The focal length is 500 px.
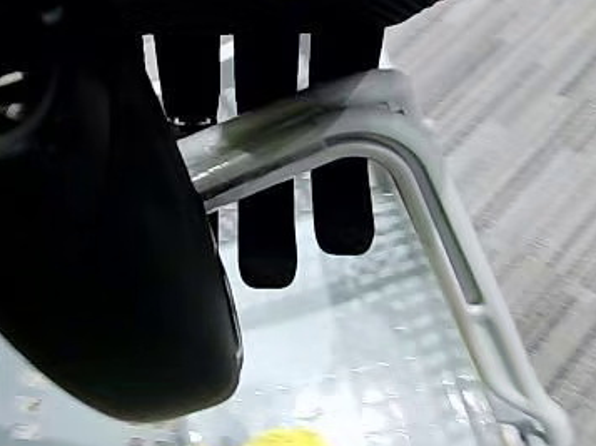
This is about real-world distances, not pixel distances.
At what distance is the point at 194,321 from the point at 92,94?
0.127 ft

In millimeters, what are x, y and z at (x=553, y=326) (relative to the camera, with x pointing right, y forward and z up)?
(305, 671, -123)

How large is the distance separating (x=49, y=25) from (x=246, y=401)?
377 mm

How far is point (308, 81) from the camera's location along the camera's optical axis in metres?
0.103

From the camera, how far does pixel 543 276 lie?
0.711 meters

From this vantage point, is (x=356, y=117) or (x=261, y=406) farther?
(x=261, y=406)

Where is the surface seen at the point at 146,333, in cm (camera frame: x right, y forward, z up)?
(-2.2, 7.2, -1.6)

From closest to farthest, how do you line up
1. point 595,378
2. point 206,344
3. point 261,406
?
point 206,344 < point 261,406 < point 595,378

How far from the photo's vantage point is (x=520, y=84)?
3.038 ft

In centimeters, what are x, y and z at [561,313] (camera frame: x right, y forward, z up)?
(31.9, 68.0, -10.8)

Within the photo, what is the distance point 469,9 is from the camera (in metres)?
1.082

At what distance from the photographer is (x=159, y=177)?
0.063m

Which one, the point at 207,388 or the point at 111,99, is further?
the point at 207,388

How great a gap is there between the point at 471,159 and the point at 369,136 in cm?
79.0

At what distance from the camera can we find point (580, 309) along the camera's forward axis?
2.229ft

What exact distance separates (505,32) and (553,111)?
234 millimetres

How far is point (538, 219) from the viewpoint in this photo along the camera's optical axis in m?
0.762

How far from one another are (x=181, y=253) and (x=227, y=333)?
0.023 meters

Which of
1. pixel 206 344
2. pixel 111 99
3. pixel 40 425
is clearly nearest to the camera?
pixel 111 99

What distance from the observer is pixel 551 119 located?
86.8 cm

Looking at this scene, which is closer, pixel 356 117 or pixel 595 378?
pixel 356 117

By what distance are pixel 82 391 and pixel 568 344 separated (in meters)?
0.687

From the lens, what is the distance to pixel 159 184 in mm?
63
